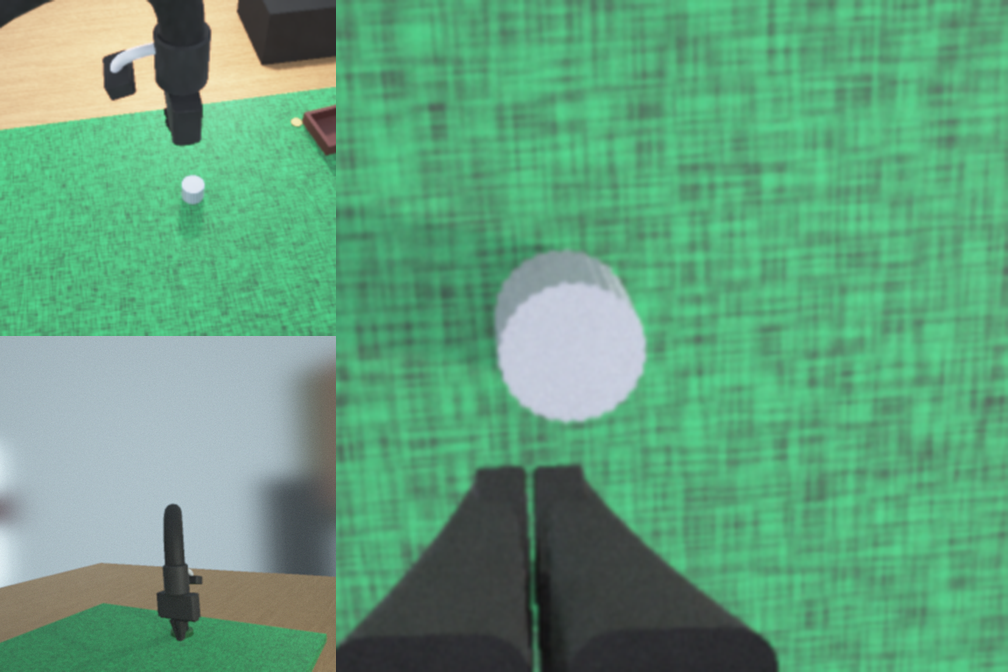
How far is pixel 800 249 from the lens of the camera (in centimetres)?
31.1

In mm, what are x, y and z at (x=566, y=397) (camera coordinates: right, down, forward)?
(-28, 16, 280)

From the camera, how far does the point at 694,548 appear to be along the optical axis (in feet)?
1.110

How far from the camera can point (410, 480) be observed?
0.313m

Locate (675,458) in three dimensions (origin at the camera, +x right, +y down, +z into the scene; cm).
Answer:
(0.0, 3.6, 32.7)

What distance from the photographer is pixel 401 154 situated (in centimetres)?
28.0

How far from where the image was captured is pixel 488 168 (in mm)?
286

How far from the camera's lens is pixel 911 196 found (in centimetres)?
31.2

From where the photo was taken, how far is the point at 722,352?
1.042ft

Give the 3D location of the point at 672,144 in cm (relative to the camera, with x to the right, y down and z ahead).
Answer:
(0.0, -5.3, 29.4)

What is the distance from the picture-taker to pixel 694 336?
31.4 centimetres

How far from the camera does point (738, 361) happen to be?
32.0 cm
